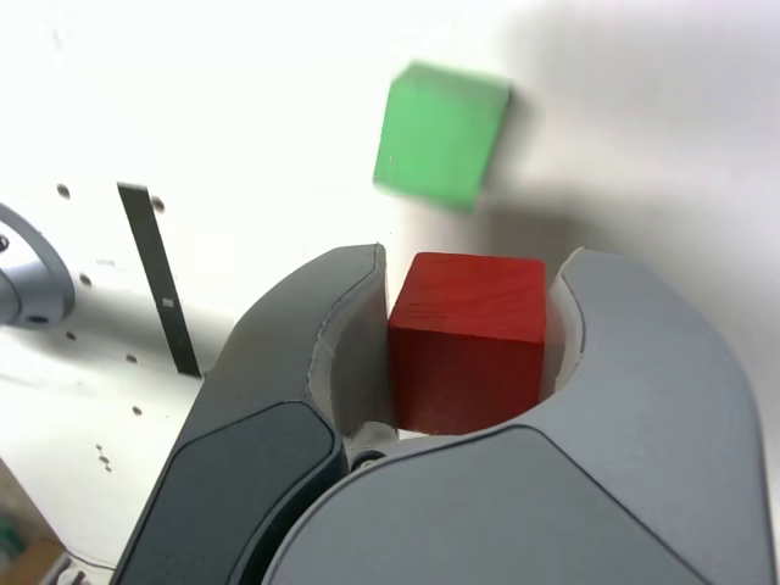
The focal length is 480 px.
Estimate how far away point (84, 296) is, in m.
0.330
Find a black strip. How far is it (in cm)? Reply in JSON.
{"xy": [137, 201], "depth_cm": 26.9}
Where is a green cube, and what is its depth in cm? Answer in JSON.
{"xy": [443, 115], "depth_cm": 16.2}
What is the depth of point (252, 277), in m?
0.279
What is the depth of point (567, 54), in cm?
17.6
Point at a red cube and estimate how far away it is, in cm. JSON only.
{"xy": [467, 319], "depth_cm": 11.8}
